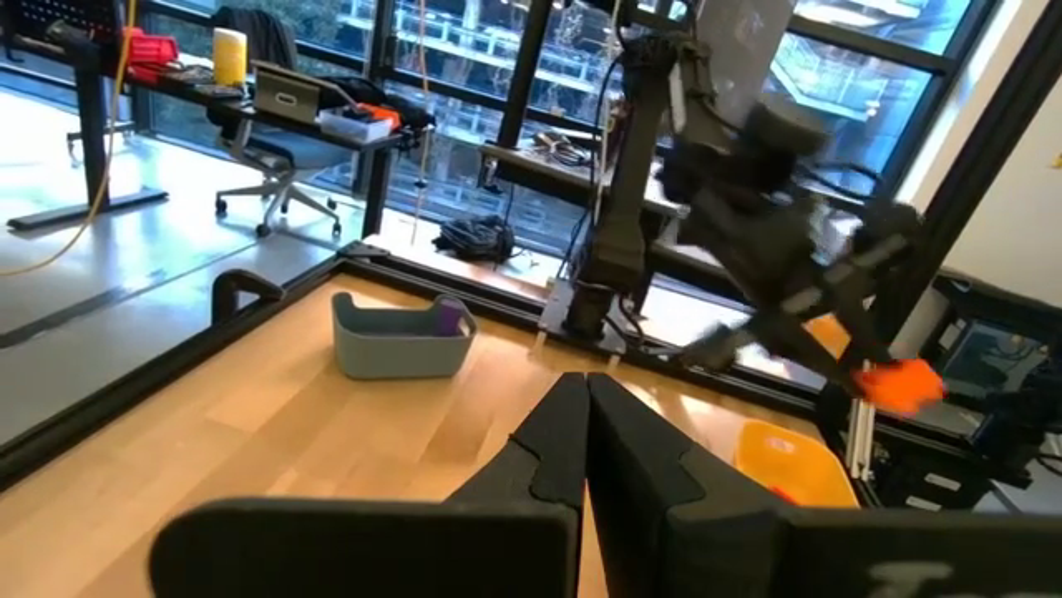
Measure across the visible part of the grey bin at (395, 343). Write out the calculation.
True span ≈ 14.8 cm
Opposite edges: (334, 335), (475, 335)
Apparent span = 475 − 334 = 141 px
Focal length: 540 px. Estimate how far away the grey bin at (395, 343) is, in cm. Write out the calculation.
Depth = focal length × true span / apparent span = 540 × 14.8 / 141 = 56.7 cm
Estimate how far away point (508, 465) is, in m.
0.07
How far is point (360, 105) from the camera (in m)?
2.02
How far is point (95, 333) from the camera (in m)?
1.79
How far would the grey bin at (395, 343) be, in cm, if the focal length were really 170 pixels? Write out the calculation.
Depth = focal length × true span / apparent span = 170 × 14.8 / 141 = 17.8 cm
